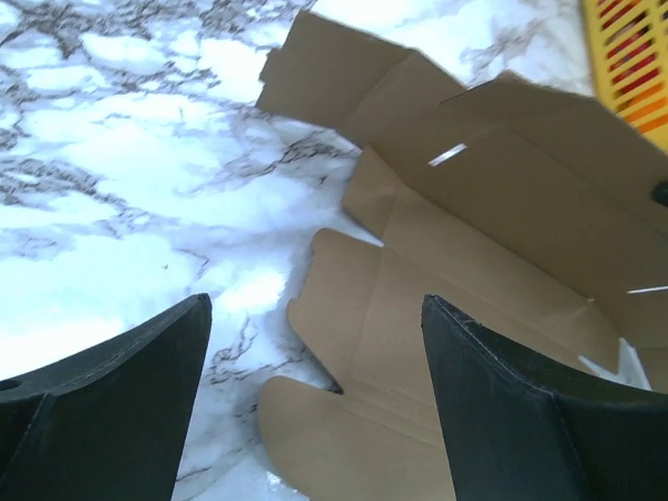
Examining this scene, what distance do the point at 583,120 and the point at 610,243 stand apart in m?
0.105

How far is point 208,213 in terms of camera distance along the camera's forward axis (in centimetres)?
22.4

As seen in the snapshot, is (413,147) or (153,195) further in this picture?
(413,147)

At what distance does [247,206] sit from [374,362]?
110 mm

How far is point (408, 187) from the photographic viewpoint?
0.282 m

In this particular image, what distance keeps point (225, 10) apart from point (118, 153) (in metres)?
0.115

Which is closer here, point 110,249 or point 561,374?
point 561,374

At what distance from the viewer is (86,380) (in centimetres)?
7.8

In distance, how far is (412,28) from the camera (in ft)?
1.068

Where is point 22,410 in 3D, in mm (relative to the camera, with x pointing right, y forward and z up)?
(-45, 62, -23)

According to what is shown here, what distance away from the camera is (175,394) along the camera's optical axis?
4.66 inches

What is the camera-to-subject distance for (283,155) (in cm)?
25.1

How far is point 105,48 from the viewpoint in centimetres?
22.3

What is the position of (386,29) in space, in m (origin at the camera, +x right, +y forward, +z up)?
(0.038, 0.314, 0.160)

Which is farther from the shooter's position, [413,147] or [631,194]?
[413,147]

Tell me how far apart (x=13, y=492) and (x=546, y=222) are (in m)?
0.259

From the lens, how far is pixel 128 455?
0.304 feet
